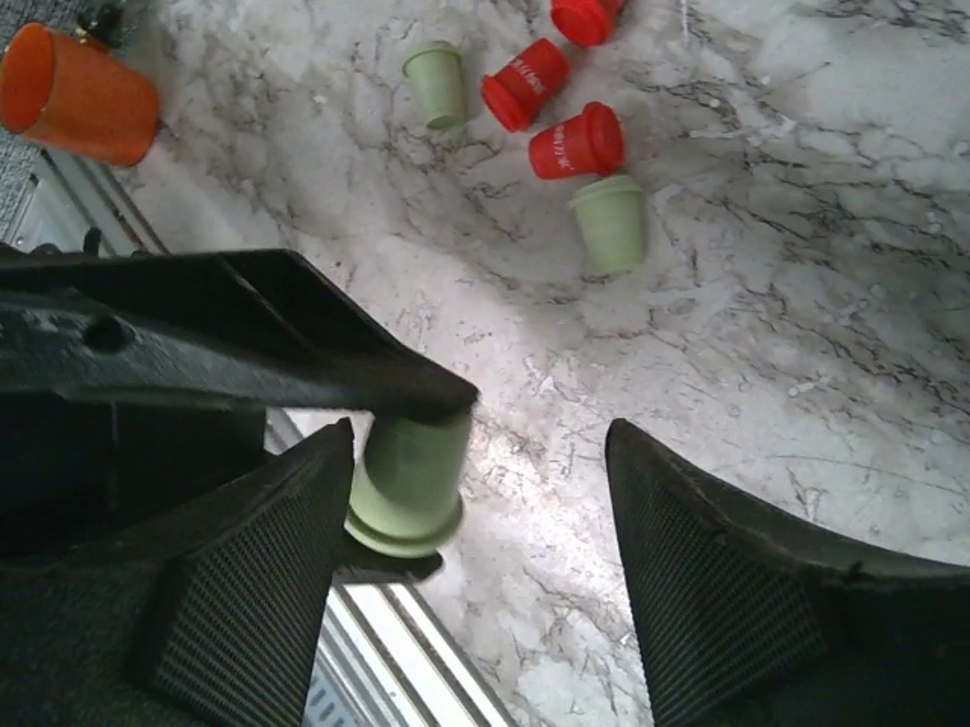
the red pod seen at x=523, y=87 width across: 1.1 inches
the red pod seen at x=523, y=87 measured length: 1.8 inches
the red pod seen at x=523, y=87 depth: 12.2 inches
